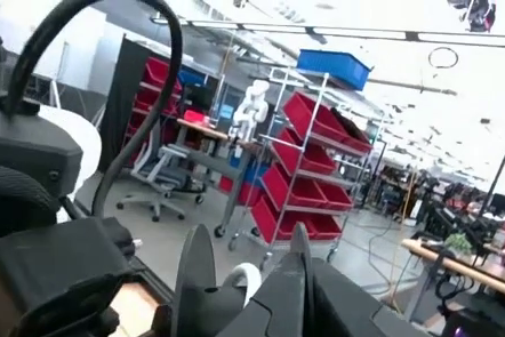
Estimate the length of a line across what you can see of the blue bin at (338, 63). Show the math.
True span ≈ 62.2 cm
Edges: (300, 52), (367, 77)
Span in pixels = sqrt((367 - 300)^2 + (77 - 52)^2) = 72 px
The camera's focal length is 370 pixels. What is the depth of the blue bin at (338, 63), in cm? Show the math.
Distance = focal length * true span / span in pixels = 370 * 62.2 / 72 = 319.6 cm
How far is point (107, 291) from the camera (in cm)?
16.8
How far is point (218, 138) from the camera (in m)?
3.893
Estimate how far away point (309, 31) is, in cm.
438.3
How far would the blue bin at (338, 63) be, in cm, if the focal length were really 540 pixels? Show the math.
Distance = focal length * true span / span in pixels = 540 * 62.2 / 72 = 466.5 cm
